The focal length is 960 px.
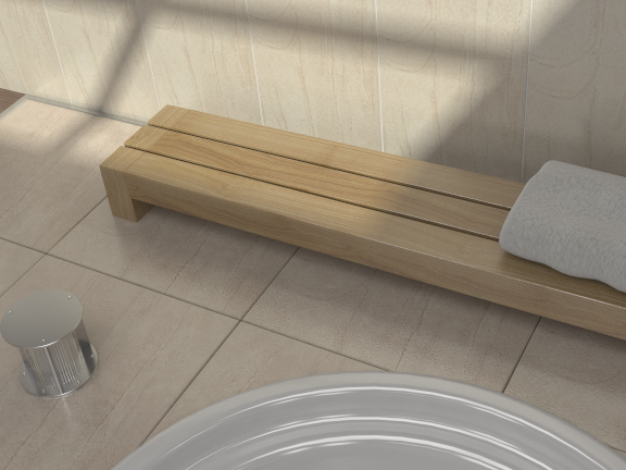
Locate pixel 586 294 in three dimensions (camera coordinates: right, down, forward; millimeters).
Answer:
(445, 96, 1626)

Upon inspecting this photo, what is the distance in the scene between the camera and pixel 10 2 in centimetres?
239

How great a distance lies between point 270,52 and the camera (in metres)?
2.08

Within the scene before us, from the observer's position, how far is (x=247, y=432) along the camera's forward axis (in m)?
1.67

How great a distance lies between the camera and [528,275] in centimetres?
167

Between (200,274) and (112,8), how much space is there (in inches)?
28.2

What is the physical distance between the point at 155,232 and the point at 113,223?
109 mm

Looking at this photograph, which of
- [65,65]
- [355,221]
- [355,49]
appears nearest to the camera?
[355,221]

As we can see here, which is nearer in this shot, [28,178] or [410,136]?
[410,136]

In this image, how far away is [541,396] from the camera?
1.65m

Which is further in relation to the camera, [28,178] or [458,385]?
[28,178]

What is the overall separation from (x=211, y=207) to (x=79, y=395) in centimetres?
46

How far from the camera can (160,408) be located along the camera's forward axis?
5.53 feet

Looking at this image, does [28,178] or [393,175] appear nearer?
[393,175]

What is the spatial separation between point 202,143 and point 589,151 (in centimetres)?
79

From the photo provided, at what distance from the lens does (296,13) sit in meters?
1.98

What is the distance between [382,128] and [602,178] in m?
0.52

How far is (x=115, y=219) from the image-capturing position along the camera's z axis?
212cm

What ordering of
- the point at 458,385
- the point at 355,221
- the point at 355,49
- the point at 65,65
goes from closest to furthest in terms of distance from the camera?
the point at 458,385
the point at 355,221
the point at 355,49
the point at 65,65

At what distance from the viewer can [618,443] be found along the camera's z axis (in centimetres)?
157

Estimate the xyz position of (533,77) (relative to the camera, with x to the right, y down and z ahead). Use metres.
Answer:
(0.40, -0.29, 1.82)

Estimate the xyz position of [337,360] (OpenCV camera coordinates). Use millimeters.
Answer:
(43, 225, 1743)

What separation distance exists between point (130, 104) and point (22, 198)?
38 centimetres
